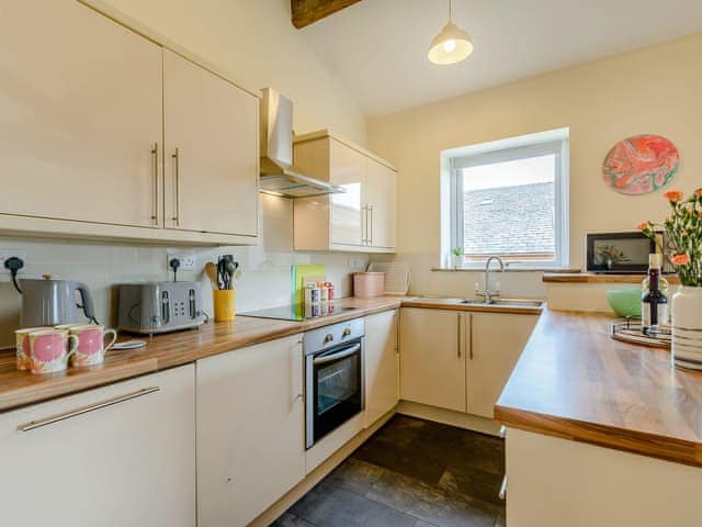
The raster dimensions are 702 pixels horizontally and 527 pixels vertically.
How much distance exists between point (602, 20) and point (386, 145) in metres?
1.75

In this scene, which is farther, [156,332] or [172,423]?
[156,332]

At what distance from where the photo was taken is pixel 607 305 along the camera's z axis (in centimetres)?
205

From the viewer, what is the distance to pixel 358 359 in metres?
2.23

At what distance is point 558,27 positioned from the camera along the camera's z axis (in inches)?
93.7

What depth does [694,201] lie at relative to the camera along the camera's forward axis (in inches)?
36.2

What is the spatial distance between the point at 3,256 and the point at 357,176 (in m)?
2.03

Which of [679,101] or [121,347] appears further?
[679,101]

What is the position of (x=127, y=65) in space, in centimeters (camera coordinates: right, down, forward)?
(-80, -71, 129)

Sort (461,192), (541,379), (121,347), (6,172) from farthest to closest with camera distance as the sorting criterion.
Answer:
(461,192)
(121,347)
(6,172)
(541,379)

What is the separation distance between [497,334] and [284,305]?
4.71 ft

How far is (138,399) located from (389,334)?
1.79 metres

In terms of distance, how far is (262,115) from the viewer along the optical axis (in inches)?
78.1

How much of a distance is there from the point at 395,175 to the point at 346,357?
6.22 ft

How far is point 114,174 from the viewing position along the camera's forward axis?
1.28 metres

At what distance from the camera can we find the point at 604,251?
2.27 m

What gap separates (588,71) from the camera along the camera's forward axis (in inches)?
102

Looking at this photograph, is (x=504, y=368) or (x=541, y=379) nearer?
(x=541, y=379)

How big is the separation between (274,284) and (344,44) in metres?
1.94

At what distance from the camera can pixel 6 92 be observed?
1.02 metres

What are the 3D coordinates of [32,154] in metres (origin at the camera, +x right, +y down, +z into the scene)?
(-0.95, -0.33, 1.07)

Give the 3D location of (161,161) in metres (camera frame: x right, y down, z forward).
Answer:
(-0.74, -0.40, 1.41)

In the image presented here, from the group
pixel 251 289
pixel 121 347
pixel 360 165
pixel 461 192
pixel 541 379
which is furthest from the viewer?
pixel 461 192
